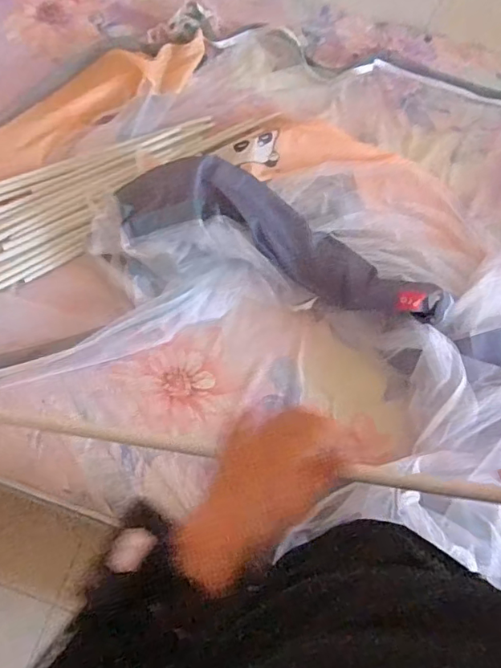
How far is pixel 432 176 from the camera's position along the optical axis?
1191 millimetres

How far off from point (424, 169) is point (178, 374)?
736 millimetres

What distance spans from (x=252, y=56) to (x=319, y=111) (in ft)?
0.726

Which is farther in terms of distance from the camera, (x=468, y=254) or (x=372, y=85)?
(x=372, y=85)

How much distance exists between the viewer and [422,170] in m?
1.184

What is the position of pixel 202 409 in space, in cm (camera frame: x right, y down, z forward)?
(-8.8, 13.9, 96.7)

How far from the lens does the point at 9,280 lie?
1026mm

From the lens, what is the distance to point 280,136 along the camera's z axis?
44.41 inches

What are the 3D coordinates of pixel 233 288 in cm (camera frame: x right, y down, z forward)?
(-3.4, -8.9, 103.0)

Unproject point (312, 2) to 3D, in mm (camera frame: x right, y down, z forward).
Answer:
(159, -847, 1337)

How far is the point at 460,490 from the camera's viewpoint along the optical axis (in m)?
0.427

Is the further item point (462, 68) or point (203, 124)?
point (462, 68)

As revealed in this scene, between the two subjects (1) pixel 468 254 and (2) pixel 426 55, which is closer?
(1) pixel 468 254

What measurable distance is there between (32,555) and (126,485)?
84.7cm

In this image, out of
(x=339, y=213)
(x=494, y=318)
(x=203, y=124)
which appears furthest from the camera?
(x=203, y=124)

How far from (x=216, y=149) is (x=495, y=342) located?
687 millimetres

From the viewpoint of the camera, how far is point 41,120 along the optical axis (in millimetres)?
1165

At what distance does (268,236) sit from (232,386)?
0.299 meters

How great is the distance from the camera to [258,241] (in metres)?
1.022

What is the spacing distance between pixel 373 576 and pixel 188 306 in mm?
651

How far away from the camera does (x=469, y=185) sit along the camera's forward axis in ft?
3.867

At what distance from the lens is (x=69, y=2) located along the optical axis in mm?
1333

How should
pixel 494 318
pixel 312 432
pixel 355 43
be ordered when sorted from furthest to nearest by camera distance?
pixel 355 43, pixel 494 318, pixel 312 432
